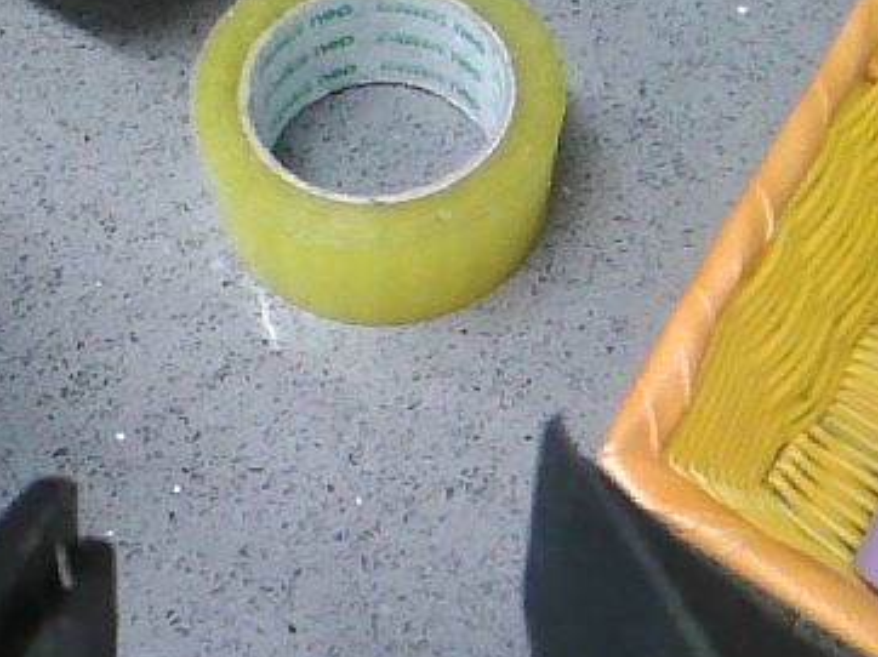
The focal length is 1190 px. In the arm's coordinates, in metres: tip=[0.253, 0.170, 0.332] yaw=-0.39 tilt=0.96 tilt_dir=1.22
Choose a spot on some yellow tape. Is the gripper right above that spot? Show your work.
Yellow tape: pixel (340, 20)
Going straight down, the gripper lands: below the image
Gap right in the image ≈ 0.002 m
Gap up in the image ≈ 0.232 m
Image right, in the arm's axes = (cos(yaw), sin(yaw)) = (cos(-0.39), sin(-0.39)) = (0.925, -0.380)
Image up, in the arm's axes = (-sin(yaw), cos(yaw)) = (0.380, 0.925)
Move = gap right * image right + gap up * image up = 0.002 * (0.925, -0.380) + 0.232 * (0.380, 0.925) = (0.090, 0.214) m
New position = tip + move = (0.253, 0.170) + (0.090, 0.214) = (0.343, 0.384) m
Distance to move = sqrt(0.090^2 + 0.214^2) = 0.232 m
Lined up (within 0.02 m)? 0.232 >= 0.02, so no
